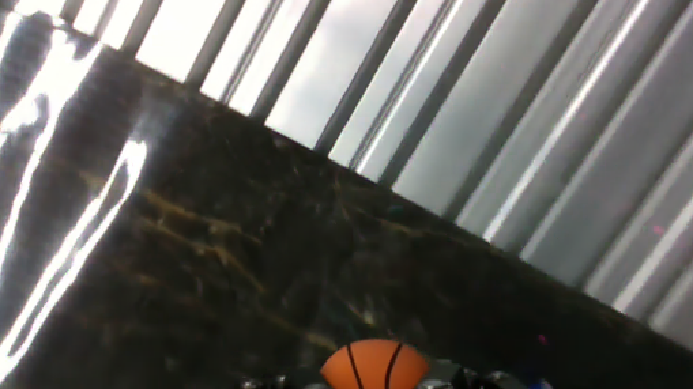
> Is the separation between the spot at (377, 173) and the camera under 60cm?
Yes.
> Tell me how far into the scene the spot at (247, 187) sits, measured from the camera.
38cm.
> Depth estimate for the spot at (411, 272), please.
37cm.
